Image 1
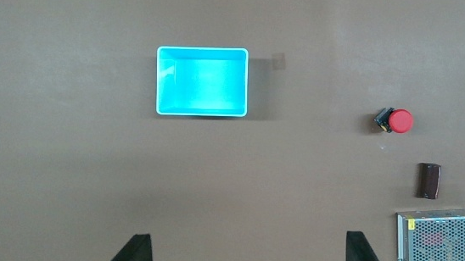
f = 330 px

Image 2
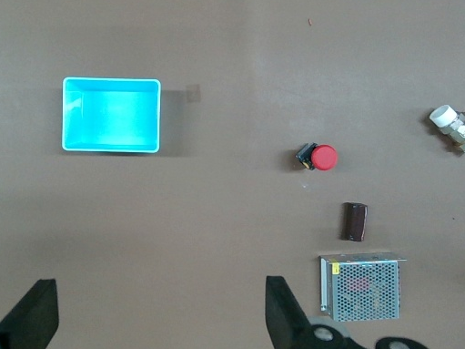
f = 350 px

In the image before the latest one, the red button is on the right.
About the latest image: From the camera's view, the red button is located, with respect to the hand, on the right.
